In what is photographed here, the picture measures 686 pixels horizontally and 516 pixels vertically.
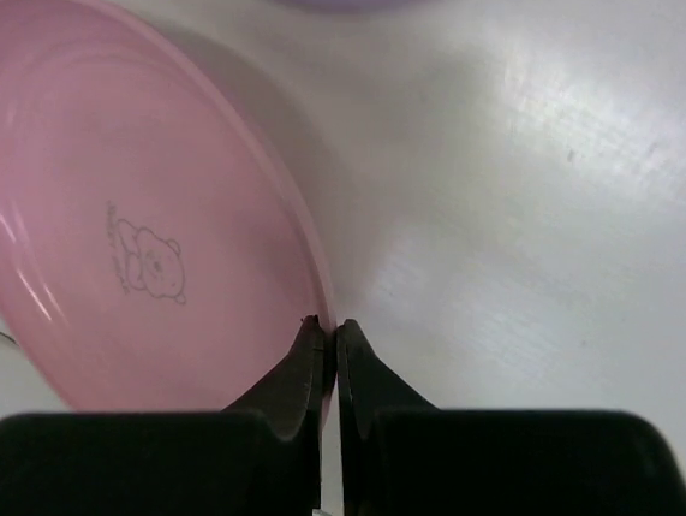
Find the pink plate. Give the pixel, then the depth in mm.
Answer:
(129, 206), 181 mm

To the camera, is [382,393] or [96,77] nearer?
[382,393]

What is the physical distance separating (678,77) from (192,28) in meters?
0.184

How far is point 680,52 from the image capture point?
16.2cm

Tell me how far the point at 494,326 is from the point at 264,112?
0.136m

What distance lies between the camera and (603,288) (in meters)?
0.195

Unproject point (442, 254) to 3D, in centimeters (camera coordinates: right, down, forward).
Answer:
(4.3, -0.2, 20.3)

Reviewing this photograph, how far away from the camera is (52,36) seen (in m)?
0.158

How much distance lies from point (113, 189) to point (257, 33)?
3.30 inches

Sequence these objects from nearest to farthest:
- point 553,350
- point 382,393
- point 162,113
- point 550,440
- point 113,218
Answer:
point 550,440
point 382,393
point 162,113
point 113,218
point 553,350

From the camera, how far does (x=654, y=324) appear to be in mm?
195

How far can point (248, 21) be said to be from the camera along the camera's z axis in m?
0.187

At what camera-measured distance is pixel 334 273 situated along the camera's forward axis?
21.7 cm

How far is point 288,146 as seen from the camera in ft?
0.659

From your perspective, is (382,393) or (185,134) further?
(185,134)

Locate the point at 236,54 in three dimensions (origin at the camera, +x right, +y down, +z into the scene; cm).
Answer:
(-4.4, -8.3, 19.2)

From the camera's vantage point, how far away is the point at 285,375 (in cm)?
9.6

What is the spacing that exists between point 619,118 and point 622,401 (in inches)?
4.84
